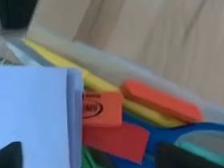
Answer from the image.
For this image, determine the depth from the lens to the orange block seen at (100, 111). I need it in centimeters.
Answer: ~15.1 centimeters
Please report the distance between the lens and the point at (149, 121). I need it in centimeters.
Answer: ~16.3 centimeters
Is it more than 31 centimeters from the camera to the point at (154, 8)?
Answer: no
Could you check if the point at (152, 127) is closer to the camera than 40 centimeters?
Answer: yes
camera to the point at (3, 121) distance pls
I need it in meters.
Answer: ~0.142 meters
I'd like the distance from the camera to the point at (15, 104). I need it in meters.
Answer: ~0.140 meters
